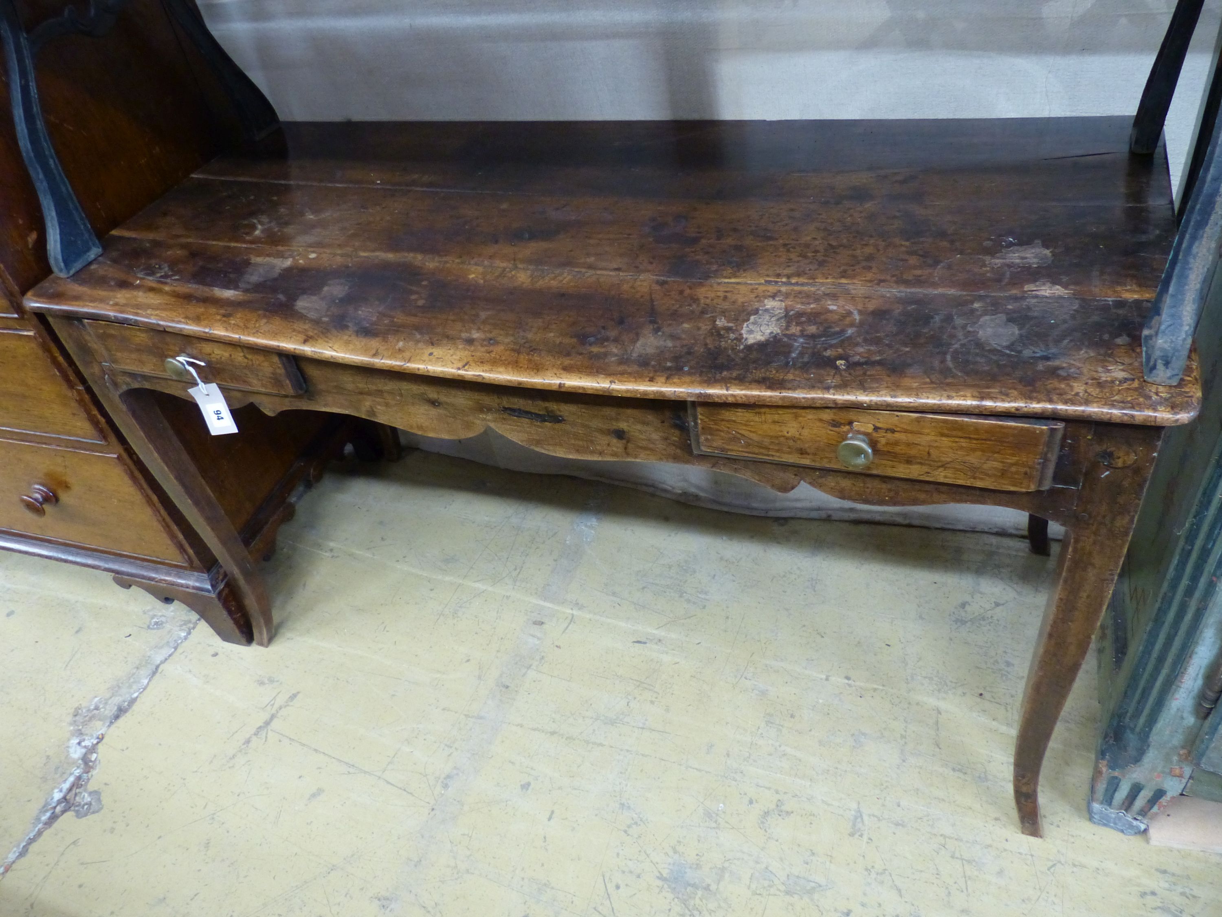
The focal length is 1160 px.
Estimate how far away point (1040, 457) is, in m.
1.385
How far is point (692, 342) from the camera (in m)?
1.511
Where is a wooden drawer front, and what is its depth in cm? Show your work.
Position in the image: (886, 441)
Edges: (692, 427), (1055, 456)
Apparent size = sqrt((1055 - 692)^2 + (456 - 427)^2) = 364 px
Physical size ≈ 45.0 cm
Depth = focal length * physical size / apparent size = 1160 * 45.0 / 364 = 143.4 cm
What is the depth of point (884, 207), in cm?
169.4
